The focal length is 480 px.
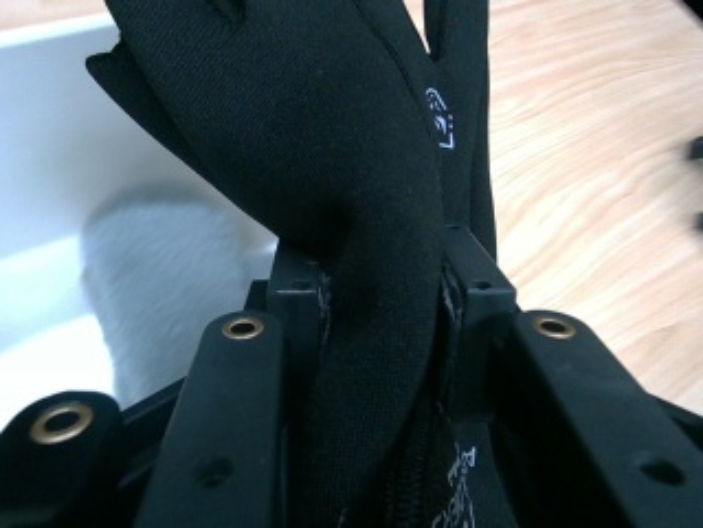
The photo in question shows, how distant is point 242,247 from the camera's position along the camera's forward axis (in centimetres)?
27.6

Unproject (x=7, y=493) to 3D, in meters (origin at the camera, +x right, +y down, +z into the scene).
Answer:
(-0.036, 0.024, 0.048)

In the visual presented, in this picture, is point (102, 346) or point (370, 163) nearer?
point (370, 163)

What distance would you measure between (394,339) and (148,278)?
19.7 cm

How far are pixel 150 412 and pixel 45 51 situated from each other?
18.0 centimetres

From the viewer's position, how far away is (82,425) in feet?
0.19

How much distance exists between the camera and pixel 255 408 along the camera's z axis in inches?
2.37

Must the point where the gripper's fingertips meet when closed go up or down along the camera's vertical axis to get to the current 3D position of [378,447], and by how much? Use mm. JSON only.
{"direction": "down", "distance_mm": 24}

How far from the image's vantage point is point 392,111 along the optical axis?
93 mm

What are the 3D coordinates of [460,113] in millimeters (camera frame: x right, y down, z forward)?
(29, -40, 127)

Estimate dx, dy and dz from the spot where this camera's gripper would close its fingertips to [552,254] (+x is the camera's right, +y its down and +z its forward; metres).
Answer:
(0.151, -0.014, 0.266)

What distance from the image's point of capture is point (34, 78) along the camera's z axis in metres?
0.19

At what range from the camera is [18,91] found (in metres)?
0.19

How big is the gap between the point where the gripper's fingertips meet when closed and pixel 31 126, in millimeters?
196

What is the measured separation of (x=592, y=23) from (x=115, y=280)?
0.55 m

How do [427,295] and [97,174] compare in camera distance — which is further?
[97,174]

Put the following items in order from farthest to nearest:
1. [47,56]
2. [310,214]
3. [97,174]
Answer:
[97,174] → [47,56] → [310,214]

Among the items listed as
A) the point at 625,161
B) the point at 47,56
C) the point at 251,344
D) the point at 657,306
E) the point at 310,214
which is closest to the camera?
the point at 251,344

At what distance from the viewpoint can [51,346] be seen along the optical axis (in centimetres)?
26.2

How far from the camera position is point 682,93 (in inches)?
20.14

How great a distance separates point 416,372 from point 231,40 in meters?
0.07

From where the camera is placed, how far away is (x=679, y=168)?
460 millimetres

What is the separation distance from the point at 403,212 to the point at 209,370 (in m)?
0.04

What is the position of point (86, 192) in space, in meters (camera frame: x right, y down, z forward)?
(-0.150, -0.040, 0.263)

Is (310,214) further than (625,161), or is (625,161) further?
(625,161)

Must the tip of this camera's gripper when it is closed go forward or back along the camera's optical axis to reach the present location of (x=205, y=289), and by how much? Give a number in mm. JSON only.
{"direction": "forward", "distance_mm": 136}

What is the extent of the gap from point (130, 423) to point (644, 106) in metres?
0.56
